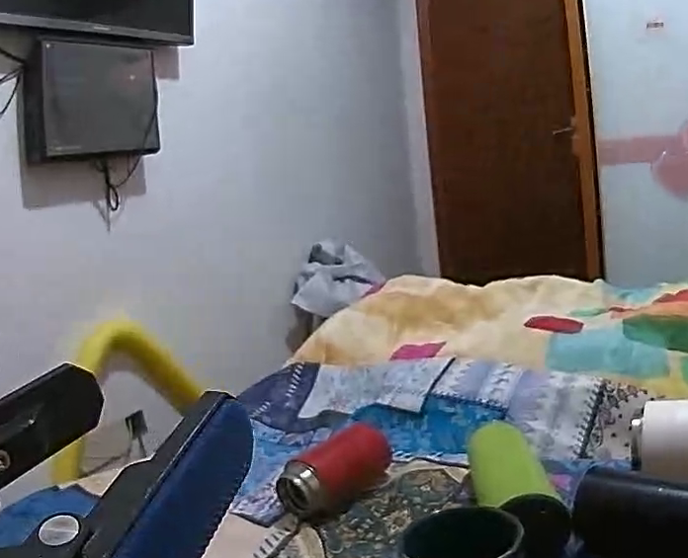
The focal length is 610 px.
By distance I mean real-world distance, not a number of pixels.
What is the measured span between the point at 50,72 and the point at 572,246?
245.7 cm

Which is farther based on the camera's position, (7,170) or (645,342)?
(7,170)

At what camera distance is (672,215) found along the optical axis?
2089 mm

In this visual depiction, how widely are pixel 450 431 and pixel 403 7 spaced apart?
2.813 m

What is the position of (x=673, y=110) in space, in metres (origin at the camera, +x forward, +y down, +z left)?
(2.002, -0.641, -1.224)

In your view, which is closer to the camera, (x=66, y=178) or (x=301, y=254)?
(x=66, y=178)

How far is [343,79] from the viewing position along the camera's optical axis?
259.9cm

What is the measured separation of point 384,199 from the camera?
9.596 feet

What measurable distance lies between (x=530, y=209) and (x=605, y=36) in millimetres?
1065

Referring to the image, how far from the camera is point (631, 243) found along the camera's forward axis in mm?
2202

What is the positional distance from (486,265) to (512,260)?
5.76 inches

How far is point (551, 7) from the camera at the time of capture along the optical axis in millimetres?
2663

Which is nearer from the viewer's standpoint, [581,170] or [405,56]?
[581,170]

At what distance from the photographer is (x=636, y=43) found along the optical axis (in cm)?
202.0

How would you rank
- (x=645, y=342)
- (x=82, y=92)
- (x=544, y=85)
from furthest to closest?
(x=544, y=85) → (x=82, y=92) → (x=645, y=342)

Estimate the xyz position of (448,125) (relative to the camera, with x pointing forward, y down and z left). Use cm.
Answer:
(309.2, -79.9, -53.0)

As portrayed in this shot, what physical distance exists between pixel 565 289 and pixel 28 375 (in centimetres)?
127.4

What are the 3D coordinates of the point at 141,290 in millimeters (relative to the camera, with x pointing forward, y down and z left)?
(1641, 39, 567)

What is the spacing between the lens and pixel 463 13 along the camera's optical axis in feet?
9.580

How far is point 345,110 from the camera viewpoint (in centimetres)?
262.9

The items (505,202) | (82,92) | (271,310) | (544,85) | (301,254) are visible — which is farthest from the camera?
(505,202)

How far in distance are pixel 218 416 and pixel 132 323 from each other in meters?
1.552

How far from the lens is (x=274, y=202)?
2182 mm
